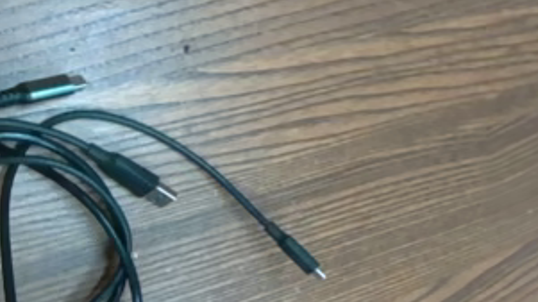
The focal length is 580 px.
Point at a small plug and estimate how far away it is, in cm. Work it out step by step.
Position in the image: (120, 168)
Edge pixels: (88, 147), (171, 202)
Apparent size = √((171 - 88)² + (202 - 147)²) = 100 px
Actual size ≈ 4.9 cm
Depth = focal length · actual size / apparent size = 580 · 4.9 / 100 = 28.4 cm
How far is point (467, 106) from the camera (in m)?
0.382
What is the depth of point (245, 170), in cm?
31.8
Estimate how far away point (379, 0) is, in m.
0.346
